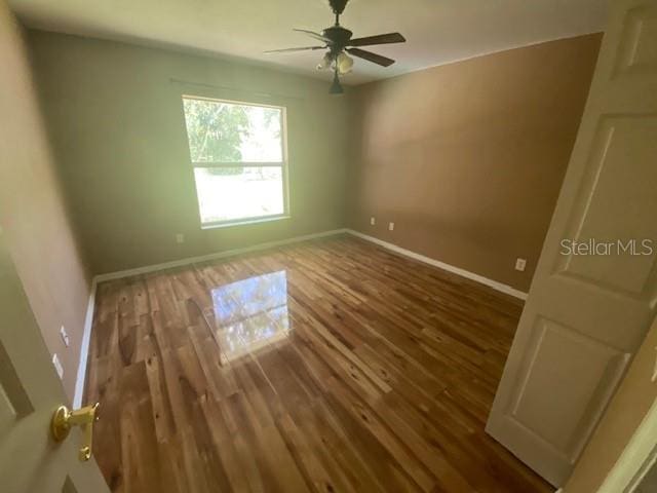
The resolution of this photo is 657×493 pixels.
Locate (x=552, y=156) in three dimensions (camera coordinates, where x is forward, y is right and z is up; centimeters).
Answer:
(256, 211, 84)

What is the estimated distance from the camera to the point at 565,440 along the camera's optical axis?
1192 millimetres

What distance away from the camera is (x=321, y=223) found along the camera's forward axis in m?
4.84

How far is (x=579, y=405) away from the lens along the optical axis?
3.69 ft

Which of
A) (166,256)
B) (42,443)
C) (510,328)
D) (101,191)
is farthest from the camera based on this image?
(166,256)

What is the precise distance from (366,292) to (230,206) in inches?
91.1

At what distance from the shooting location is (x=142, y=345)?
213 centimetres

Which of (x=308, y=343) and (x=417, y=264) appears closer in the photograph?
(x=308, y=343)

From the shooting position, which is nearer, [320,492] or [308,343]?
[320,492]

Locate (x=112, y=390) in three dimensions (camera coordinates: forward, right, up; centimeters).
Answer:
(173, -137, -91)

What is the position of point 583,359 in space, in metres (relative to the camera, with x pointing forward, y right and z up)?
(1.09, 1.02, -0.45)

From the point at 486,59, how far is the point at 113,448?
4.34 metres

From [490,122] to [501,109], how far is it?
15cm

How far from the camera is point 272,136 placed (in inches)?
158

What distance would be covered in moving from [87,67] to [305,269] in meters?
3.00

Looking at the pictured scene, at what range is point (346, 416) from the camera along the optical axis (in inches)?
62.5

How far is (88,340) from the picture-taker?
2.15m

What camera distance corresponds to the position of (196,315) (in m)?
2.51

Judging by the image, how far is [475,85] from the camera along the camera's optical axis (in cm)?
300

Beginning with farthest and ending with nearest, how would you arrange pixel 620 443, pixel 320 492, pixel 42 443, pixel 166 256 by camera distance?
pixel 166 256, pixel 320 492, pixel 620 443, pixel 42 443

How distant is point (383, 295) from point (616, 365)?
1.98 meters

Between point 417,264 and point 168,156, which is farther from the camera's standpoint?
point 417,264

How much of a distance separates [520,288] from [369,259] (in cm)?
181
